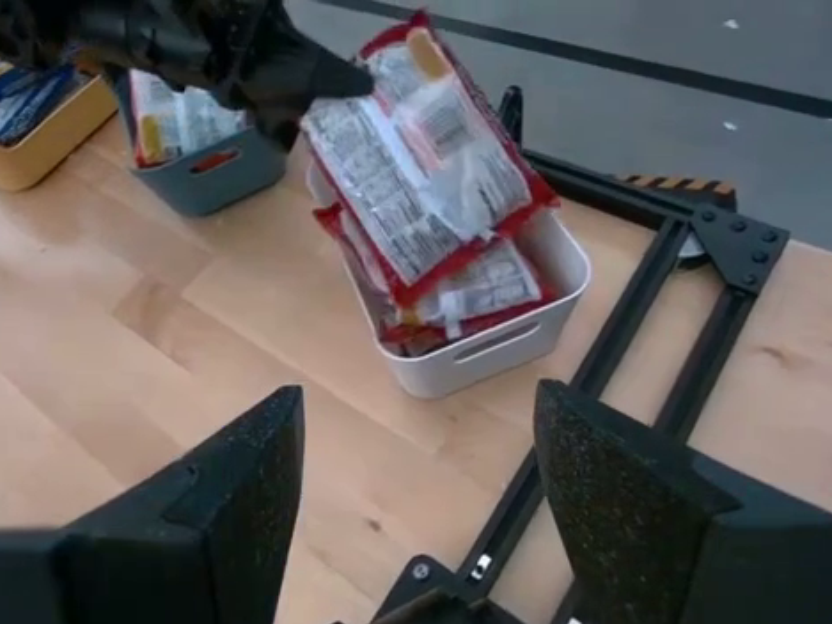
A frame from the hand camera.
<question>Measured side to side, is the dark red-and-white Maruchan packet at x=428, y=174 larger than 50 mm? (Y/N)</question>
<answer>Y.</answer>
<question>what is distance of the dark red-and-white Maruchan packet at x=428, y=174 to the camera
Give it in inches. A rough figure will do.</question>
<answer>13 in from the camera.</answer>
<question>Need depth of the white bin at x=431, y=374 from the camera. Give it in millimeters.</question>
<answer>376 mm.</answer>
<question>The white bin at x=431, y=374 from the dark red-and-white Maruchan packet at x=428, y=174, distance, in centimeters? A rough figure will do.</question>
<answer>That's roughly 13 cm.</answer>
